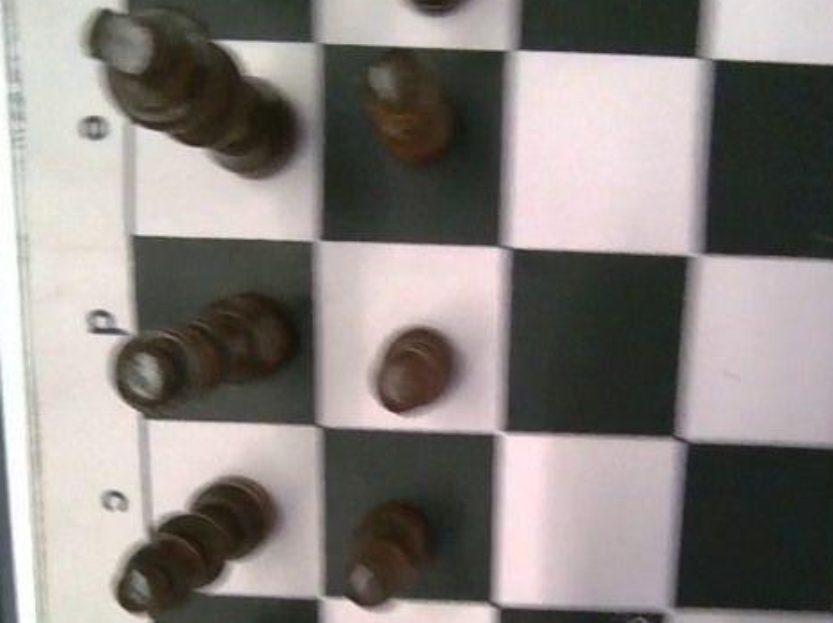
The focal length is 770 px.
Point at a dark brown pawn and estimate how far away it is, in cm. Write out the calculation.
Position in the image: (402, 86)
Edge pixels: (371, 121), (440, 92)
Size in pixels = sqrt((440 - 371)^2 + (121 - 92)^2) = 75 px
True size ≈ 1.3 cm
Distance from the camera = focal length * true size / size in pixels = 770 * 1.3 / 75 = 13.3 cm
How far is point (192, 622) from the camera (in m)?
0.163
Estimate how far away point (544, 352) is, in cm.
15.4
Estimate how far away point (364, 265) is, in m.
0.151
